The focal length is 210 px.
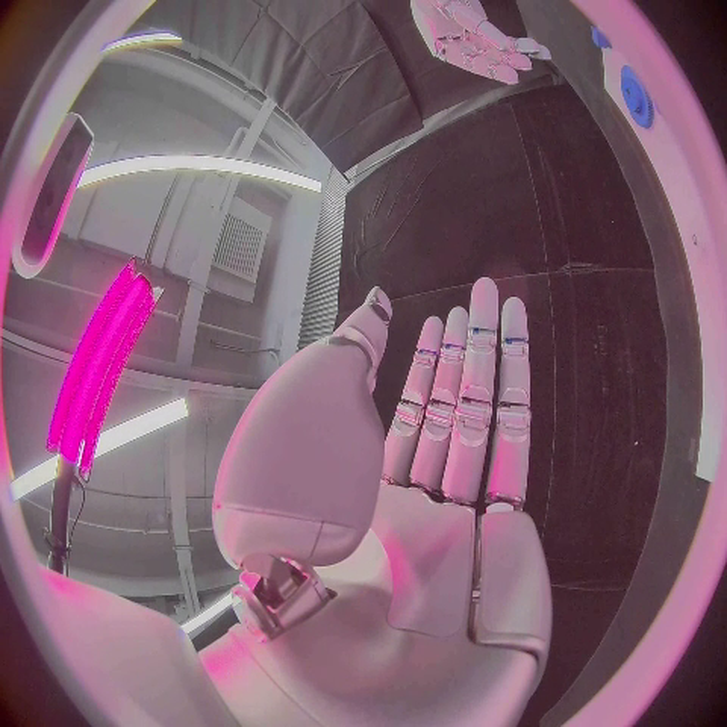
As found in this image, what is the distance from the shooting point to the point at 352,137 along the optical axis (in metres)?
0.919

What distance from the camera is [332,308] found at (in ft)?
4.166

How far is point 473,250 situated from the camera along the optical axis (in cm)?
64.2

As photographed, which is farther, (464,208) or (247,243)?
(247,243)

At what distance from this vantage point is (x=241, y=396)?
1745mm

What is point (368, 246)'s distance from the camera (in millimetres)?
1054

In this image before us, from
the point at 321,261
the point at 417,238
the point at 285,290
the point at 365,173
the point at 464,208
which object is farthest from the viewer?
the point at 285,290

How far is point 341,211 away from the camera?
4.396 ft

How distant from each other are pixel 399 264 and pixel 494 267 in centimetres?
43.1

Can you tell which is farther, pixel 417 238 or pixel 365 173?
pixel 365 173

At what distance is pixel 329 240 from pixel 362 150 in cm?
57.5

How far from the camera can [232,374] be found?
1745mm

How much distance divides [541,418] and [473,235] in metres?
0.551

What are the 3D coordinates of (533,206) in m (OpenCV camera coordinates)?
(0.563, -0.434, 0.475)

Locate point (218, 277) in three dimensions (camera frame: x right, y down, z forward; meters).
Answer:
(-1.490, -0.724, 1.688)

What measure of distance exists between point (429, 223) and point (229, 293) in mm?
1956

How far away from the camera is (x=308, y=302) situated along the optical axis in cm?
153.0

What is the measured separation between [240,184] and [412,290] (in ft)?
7.173

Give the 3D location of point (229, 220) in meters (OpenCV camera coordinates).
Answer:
(-1.428, -1.228, 1.656)

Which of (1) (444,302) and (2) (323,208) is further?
(2) (323,208)

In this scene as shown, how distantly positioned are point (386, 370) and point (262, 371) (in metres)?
1.467

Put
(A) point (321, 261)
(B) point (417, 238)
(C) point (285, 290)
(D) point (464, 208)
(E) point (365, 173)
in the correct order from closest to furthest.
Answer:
(D) point (464, 208), (B) point (417, 238), (E) point (365, 173), (A) point (321, 261), (C) point (285, 290)

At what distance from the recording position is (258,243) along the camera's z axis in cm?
190.8
